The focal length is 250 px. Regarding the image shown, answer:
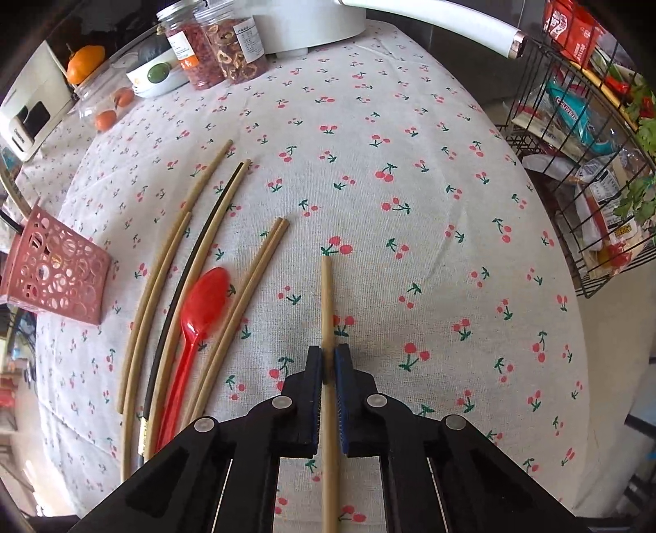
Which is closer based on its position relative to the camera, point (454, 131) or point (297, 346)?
point (297, 346)

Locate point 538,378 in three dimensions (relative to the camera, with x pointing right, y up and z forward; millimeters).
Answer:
(122, -52, 103)

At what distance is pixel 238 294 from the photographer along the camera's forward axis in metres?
0.138

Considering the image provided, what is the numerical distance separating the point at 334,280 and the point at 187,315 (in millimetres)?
89

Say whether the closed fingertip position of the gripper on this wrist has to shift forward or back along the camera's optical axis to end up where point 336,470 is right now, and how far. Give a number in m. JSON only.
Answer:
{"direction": "back", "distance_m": 0.025}

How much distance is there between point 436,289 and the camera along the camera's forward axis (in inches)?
5.10

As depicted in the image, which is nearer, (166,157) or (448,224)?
(448,224)

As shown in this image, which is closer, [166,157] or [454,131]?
[454,131]

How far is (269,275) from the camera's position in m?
0.142

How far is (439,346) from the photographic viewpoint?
12.0cm

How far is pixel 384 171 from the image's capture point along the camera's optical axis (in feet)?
0.511

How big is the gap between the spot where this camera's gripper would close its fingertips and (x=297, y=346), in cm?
1.9

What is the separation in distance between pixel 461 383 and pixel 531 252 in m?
0.097

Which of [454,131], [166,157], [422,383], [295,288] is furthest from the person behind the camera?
[166,157]

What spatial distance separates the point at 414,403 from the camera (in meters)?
0.113

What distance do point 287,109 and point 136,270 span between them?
189mm

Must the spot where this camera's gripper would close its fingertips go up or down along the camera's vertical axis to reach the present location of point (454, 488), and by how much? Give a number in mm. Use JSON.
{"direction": "down", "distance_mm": 17}

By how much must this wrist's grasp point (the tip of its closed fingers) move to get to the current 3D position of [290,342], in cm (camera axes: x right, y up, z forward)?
(-2.2, 0.8, 0.1)

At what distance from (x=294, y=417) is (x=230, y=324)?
2.99 inches

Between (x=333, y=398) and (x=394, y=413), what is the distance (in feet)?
0.174

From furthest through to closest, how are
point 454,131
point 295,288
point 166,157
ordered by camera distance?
point 166,157 → point 454,131 → point 295,288

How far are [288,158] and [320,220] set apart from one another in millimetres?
63

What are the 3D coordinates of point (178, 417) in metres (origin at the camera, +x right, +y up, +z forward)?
(-0.095, -0.080, 0.121)

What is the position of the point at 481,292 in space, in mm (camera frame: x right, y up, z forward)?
(86, -2, 125)

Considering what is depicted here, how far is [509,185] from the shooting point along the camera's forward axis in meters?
0.141

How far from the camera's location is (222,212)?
0.156m

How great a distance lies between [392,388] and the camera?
117mm
